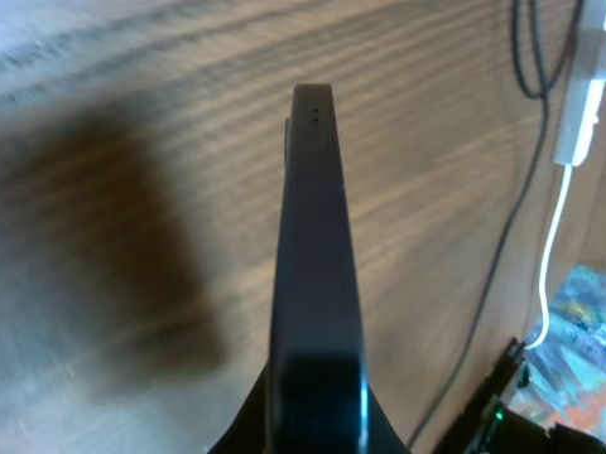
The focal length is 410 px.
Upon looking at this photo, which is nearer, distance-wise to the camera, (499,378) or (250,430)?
(250,430)

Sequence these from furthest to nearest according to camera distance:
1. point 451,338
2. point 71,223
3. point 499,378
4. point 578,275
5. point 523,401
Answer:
point 523,401 → point 578,275 → point 499,378 → point 451,338 → point 71,223

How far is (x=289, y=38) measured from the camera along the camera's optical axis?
15.9 centimetres

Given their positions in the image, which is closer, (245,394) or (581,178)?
(245,394)

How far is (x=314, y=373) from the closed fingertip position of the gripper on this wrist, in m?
0.042

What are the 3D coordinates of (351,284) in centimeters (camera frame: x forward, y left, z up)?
(6.4, -0.8, -0.9)

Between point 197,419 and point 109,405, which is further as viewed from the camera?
point 197,419

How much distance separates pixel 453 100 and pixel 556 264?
0.570 metres

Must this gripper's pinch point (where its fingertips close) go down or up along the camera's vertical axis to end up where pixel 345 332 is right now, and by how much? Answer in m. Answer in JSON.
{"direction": "up", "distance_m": 0.019}

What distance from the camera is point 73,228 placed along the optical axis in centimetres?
12.3

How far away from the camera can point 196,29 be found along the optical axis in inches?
5.19

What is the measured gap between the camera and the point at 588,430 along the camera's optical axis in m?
1.040

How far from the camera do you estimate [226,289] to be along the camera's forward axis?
0.565 feet

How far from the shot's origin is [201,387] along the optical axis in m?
0.178

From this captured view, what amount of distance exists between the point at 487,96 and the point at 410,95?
111mm

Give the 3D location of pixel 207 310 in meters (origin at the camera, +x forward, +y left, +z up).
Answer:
(0.168, 0.038, -0.034)

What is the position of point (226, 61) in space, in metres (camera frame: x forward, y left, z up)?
(0.143, 0.026, 0.057)

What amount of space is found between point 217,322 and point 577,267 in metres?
0.985

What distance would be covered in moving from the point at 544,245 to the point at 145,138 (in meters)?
0.611

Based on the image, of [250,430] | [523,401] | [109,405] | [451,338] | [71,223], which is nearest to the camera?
[250,430]

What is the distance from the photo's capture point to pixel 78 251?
126mm

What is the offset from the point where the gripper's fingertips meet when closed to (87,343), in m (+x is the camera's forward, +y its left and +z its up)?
(0.041, 0.073, -0.004)

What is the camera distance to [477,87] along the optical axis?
0.940 ft

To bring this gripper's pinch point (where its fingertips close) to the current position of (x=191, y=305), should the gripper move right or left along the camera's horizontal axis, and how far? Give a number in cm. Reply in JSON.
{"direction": "left", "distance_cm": 4.6}

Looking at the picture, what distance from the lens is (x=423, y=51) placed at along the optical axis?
8.89 inches

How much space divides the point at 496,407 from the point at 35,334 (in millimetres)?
543

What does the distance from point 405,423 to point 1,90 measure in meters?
0.386
